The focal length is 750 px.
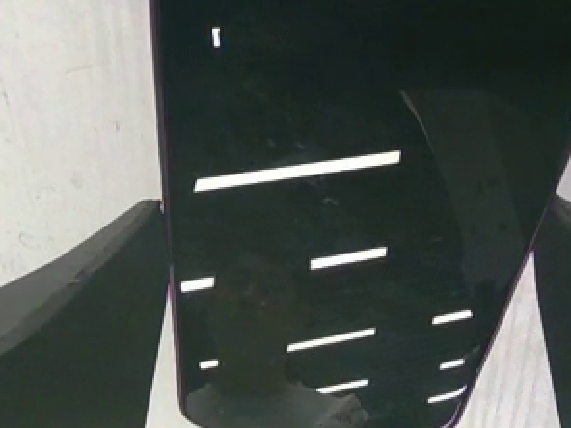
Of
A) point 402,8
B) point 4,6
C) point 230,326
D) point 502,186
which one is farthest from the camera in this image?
point 4,6

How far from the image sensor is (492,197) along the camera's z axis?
0.137 meters

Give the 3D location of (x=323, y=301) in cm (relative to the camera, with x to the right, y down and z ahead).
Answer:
(0.8, 1.8, 15.8)

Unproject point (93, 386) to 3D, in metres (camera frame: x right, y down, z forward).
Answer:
(-0.026, 0.023, 0.108)

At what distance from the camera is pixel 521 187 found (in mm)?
135

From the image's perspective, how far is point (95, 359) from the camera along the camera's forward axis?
0.109 metres

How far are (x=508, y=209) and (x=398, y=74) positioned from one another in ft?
0.123

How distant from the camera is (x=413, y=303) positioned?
0.157 m

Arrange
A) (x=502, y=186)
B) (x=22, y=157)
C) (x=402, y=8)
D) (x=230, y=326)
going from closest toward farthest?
(x=402, y=8), (x=502, y=186), (x=230, y=326), (x=22, y=157)

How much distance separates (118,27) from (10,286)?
10.5 cm

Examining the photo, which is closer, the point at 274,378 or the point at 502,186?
the point at 502,186

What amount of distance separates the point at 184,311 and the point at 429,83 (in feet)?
0.238

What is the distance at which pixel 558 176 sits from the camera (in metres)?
0.132

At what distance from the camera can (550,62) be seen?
11.6cm

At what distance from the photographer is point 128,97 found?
0.204 m

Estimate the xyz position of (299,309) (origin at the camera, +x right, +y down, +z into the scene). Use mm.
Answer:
(3, 19, 160)

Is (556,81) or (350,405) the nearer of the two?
(556,81)

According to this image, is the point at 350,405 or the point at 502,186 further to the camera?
the point at 350,405

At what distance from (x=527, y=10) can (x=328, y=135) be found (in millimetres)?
39

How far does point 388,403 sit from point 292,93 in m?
0.089

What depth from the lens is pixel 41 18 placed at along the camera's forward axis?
19.6 cm

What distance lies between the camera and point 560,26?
11.1 centimetres

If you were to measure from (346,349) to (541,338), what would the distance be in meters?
0.074
